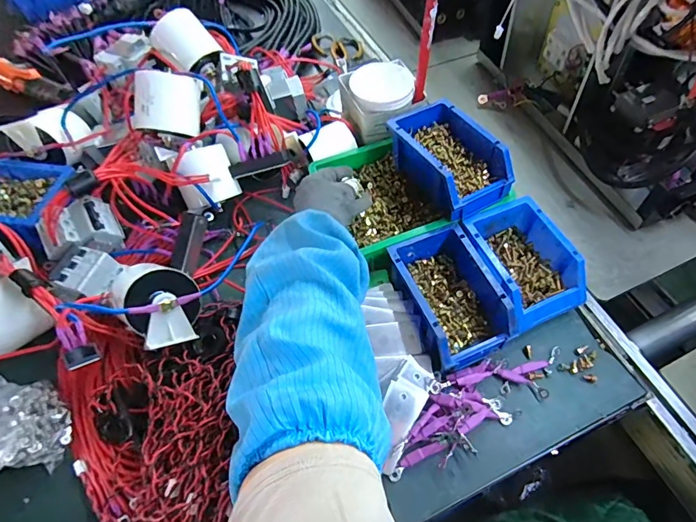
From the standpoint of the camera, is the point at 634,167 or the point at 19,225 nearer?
the point at 19,225

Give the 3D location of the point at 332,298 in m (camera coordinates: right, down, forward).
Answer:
(-0.011, 0.033, 0.365)

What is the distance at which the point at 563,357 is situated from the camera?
1.595 ft

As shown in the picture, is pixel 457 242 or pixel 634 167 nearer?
pixel 457 242

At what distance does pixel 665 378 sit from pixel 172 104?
0.73m

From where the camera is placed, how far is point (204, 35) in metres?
0.70

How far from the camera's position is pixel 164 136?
2.050 feet

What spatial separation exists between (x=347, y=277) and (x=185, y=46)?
1.692 ft

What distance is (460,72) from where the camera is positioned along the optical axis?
2.845 ft

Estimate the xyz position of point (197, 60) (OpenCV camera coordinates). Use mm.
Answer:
(-229, -311, 706)

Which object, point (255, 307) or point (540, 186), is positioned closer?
point (255, 307)

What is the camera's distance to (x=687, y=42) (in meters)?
0.52

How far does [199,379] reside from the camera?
0.45 meters

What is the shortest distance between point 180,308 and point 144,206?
183 millimetres

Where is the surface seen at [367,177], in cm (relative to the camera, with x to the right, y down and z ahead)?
(3.2, -12.3, 63.3)

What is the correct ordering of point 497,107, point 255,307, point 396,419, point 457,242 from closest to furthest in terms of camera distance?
point 255,307 < point 396,419 < point 457,242 < point 497,107

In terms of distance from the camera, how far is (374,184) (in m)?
0.63

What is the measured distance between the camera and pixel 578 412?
45.4 centimetres

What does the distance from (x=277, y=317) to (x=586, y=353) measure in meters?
0.39

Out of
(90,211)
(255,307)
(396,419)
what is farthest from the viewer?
(90,211)

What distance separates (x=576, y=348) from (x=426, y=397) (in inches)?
8.27

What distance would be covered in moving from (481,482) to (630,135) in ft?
1.82

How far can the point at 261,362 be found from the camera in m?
0.31
